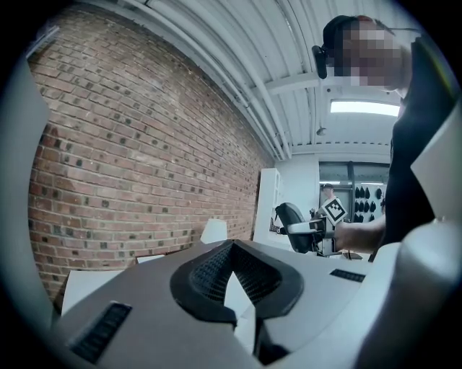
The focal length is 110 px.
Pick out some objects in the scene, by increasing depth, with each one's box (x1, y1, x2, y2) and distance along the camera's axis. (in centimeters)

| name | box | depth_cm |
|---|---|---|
| black office chair | [275, 203, 326, 254] | 25.2 |
| white cabinet | [253, 168, 292, 250] | 171.5 |

